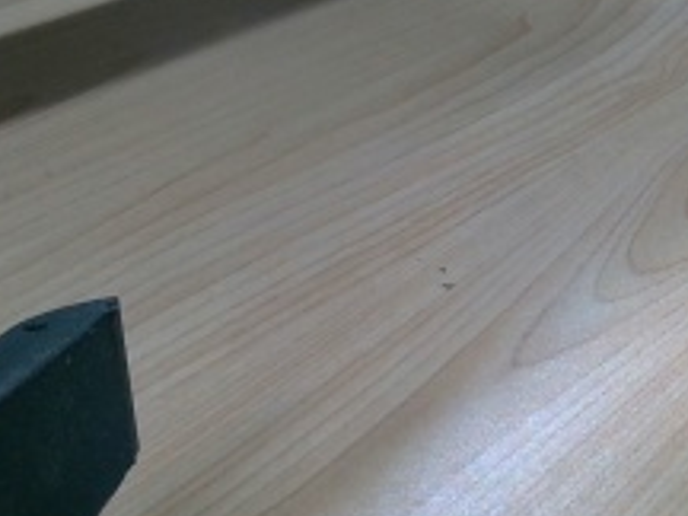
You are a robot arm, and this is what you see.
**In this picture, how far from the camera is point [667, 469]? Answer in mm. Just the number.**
108

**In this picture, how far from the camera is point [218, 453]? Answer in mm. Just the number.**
119

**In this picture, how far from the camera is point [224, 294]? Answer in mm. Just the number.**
148

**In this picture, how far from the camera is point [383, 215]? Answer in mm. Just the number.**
163

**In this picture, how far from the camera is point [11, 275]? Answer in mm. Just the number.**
159

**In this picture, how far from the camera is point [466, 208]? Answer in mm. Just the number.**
162

